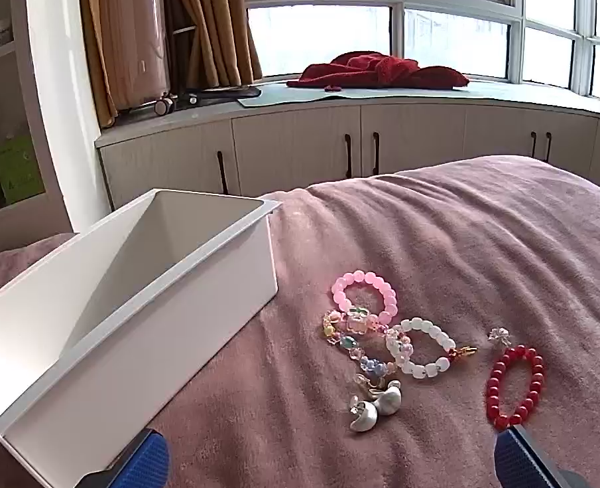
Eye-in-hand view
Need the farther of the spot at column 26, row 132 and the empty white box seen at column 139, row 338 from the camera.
The spot at column 26, row 132 is further.

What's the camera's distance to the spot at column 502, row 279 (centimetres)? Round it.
Somewhere near 37cm.

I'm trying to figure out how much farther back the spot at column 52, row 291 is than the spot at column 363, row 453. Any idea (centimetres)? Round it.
Roughly 11cm farther from the camera.

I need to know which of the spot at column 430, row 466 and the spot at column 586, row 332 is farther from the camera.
That's the spot at column 586, row 332.

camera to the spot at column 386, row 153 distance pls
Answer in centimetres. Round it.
Estimated at 116cm.

